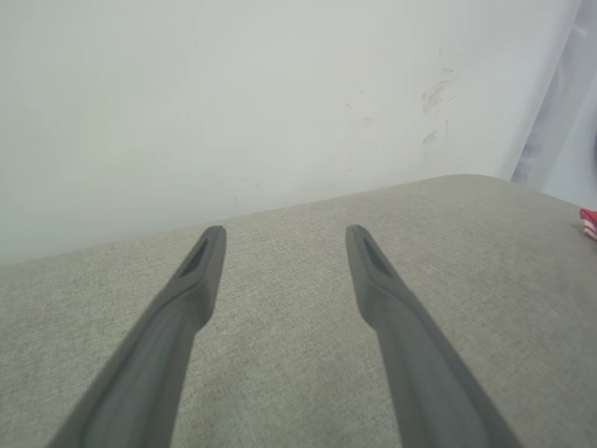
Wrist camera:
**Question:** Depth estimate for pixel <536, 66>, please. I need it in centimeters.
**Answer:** ~79.9 cm

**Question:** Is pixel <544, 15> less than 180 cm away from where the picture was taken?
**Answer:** yes

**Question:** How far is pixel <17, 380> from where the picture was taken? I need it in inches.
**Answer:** ~6.2 in

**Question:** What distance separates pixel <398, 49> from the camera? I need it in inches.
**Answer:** ~21.8 in

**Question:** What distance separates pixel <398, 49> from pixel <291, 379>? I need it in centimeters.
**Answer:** ~59.2 cm

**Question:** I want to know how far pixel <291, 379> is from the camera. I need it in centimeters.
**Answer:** ~16.9 cm

